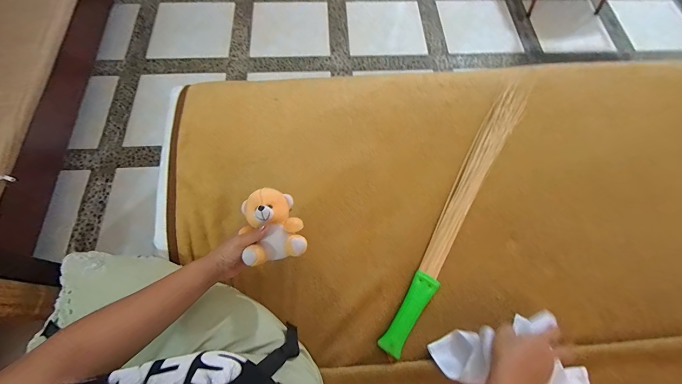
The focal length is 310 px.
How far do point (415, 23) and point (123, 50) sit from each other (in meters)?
1.570

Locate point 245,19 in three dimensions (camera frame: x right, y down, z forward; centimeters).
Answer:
(-52.6, -95.1, 171.1)

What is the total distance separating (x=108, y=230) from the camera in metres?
1.270

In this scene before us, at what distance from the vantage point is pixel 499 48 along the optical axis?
1.670 m

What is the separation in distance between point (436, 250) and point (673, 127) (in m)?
0.735

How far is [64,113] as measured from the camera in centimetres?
120.9

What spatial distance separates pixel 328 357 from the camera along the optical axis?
1.879ft

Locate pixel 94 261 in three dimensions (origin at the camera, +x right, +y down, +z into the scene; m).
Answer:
(-0.478, 0.134, 0.601)

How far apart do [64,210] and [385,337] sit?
4.659 feet

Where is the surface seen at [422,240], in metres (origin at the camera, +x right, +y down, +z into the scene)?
(0.169, 0.100, 0.641)

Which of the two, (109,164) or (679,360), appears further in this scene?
(109,164)

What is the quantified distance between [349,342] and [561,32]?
2.073 metres

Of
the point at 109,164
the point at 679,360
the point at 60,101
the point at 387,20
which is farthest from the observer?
the point at 387,20

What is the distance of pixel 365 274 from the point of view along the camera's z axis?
2.015 ft

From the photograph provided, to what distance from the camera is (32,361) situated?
334mm

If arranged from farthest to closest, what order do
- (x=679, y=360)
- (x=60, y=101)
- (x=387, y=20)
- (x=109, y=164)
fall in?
(x=387, y=20) > (x=109, y=164) > (x=60, y=101) > (x=679, y=360)

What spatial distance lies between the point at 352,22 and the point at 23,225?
165.4 centimetres

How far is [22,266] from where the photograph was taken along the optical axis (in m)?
0.981

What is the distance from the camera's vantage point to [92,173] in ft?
4.448

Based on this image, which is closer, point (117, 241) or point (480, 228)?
point (480, 228)

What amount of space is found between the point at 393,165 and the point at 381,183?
54 millimetres

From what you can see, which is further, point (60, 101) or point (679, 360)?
point (60, 101)

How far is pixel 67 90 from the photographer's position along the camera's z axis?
3.992 feet
